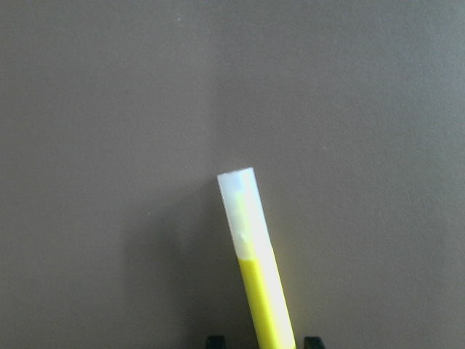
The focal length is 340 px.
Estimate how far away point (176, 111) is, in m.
0.146
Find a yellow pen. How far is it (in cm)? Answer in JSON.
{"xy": [258, 275], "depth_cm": 13.3}
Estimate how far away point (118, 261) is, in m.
0.149
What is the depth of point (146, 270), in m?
0.149
